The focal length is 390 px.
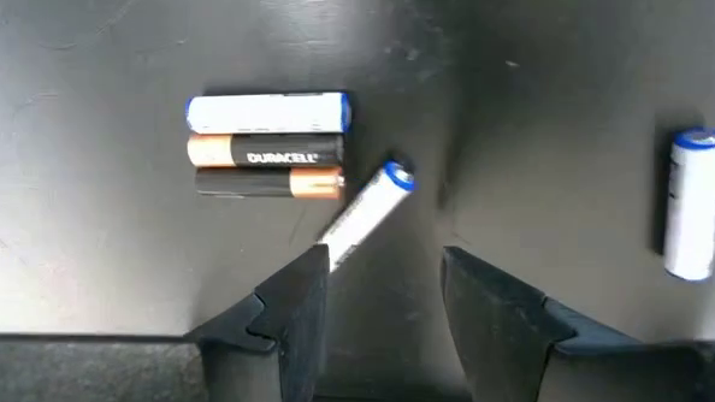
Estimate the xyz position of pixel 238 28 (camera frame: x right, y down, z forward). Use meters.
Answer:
(-0.029, -0.042, 0.094)

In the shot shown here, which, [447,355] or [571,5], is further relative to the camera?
[447,355]

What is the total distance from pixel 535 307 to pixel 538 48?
57 millimetres

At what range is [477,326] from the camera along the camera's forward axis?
8.2 centimetres

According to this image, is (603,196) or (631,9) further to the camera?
(603,196)

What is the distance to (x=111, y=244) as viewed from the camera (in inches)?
5.51

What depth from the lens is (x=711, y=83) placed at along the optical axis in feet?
0.281

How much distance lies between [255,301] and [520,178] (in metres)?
0.074

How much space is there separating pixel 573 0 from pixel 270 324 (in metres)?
0.087

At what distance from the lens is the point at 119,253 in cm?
14.2

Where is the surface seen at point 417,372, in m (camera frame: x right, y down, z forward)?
(0.023, 0.066, 0.151)

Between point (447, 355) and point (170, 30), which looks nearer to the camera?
point (170, 30)

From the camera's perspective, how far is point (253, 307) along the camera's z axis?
0.068 metres

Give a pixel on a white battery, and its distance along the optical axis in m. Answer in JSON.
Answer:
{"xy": [267, 112], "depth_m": 0.097}

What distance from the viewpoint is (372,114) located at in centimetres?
10.2

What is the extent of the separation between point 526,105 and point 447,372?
10.4 cm

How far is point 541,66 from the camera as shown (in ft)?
0.294

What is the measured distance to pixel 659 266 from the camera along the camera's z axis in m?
0.110
